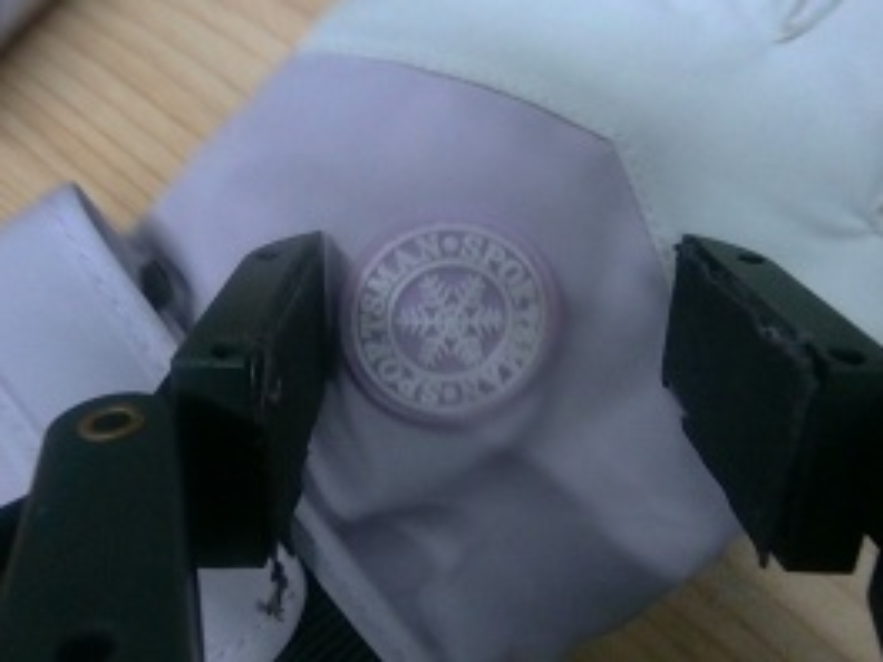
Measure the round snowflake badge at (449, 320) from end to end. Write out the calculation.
Physical span ≈ 2.7 cm
Opposite edges: (449, 229), (449, 416)
Apparent span = 416 - 229 = 187 px
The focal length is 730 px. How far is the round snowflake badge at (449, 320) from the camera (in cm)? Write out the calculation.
Depth = focal length × physical span / apparent span = 730 × 2.7 / 187 = 10.5 cm
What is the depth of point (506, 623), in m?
0.10
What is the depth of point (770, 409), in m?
0.07
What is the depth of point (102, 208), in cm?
15.2
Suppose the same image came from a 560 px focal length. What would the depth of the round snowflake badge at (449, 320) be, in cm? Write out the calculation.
Depth = focal length × physical span / apparent span = 560 × 2.7 / 187 = 8.1 cm
